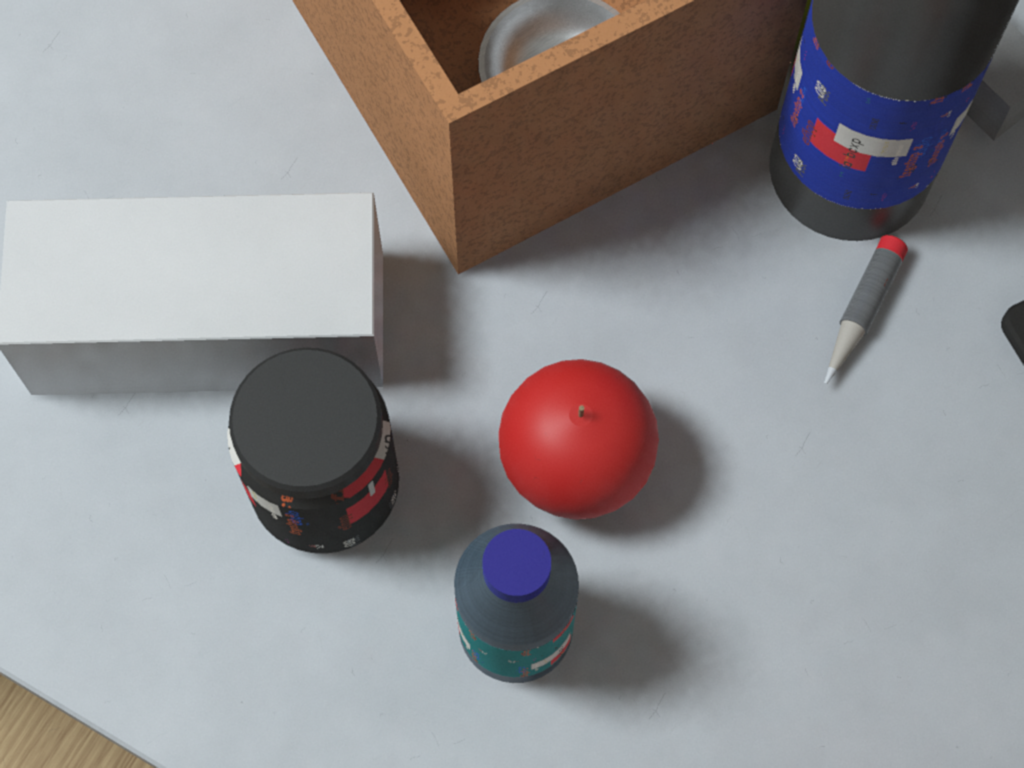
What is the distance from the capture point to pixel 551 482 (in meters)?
0.914

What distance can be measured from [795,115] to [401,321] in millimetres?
229

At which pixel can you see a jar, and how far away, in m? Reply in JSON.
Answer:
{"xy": [314, 450], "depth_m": 0.872}

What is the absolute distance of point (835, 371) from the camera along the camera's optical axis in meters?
0.987

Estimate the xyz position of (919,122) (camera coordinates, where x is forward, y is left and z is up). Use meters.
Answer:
(0.898, -0.191, 0.123)

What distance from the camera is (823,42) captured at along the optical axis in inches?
34.65

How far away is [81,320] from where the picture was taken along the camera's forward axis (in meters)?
0.927

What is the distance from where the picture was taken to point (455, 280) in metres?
1.014

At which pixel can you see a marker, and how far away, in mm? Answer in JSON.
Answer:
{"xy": [867, 298], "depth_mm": 994}

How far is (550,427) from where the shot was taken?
35.88 inches

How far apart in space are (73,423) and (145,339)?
0.090m

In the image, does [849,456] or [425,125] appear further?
[849,456]

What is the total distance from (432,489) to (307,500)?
0.108 meters

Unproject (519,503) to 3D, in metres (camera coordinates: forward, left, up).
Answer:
(0.972, -0.004, -0.061)

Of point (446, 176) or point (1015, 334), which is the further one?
point (1015, 334)

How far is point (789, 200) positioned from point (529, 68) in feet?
0.695

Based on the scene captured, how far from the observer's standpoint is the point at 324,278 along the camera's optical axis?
935 mm

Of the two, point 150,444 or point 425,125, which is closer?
point 425,125

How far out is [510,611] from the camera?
0.847 m
